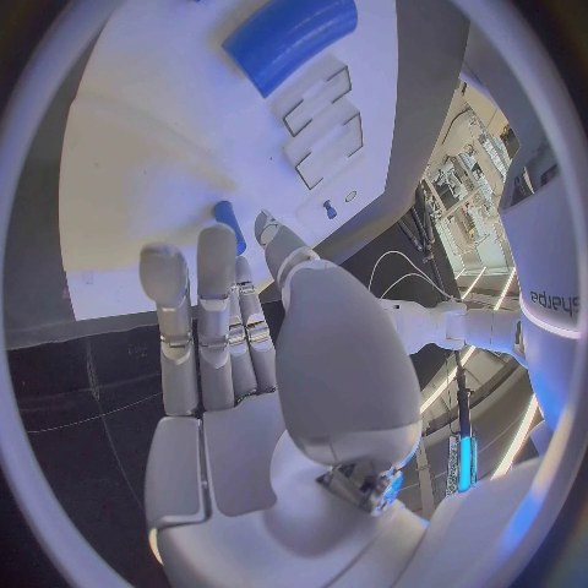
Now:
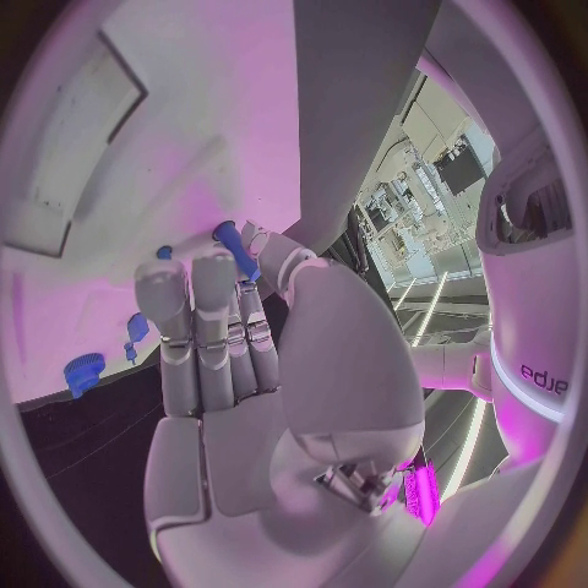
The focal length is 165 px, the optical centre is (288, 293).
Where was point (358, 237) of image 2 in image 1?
[424, 214]
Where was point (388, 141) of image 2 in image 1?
[452, 113]
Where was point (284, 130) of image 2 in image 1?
[385, 147]
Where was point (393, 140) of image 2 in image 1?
[457, 111]
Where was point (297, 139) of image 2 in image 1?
[389, 150]
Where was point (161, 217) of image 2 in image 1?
[333, 184]
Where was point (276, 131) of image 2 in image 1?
[381, 148]
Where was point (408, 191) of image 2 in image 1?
[477, 166]
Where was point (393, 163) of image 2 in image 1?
[459, 135]
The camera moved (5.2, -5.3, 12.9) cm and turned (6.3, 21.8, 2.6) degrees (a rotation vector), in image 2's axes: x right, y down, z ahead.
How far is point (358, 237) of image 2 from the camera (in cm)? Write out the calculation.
In image 1: (424, 214)
Lens distortion: too large to triangulate
Estimated depth ~ 60.0 cm
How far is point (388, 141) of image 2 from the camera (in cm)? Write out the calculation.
In image 1: (452, 113)
Lens distortion: too large to triangulate
Estimated depth ~ 145.2 cm
